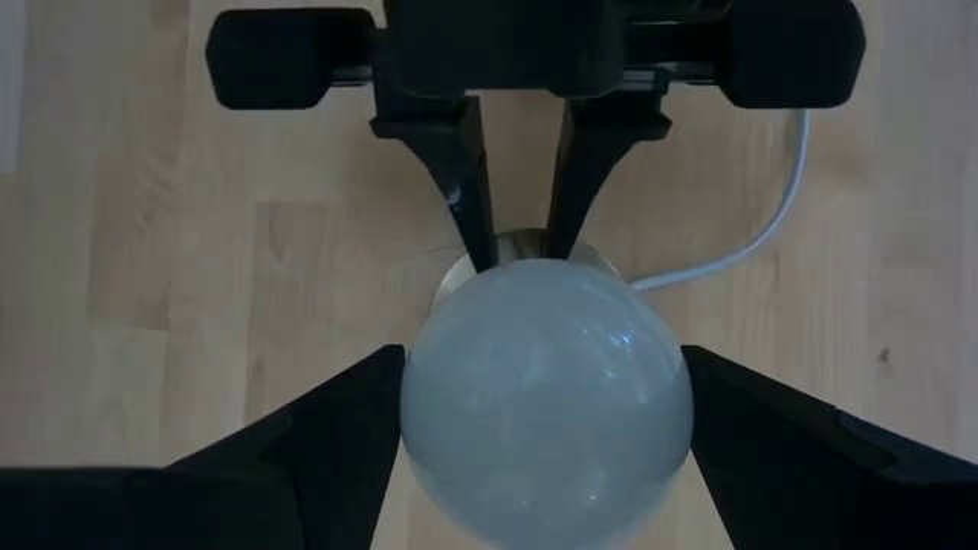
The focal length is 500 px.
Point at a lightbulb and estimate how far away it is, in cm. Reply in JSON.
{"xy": [543, 390], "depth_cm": 8.5}
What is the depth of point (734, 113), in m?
0.24
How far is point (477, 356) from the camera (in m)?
0.09
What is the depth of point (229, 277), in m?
0.25
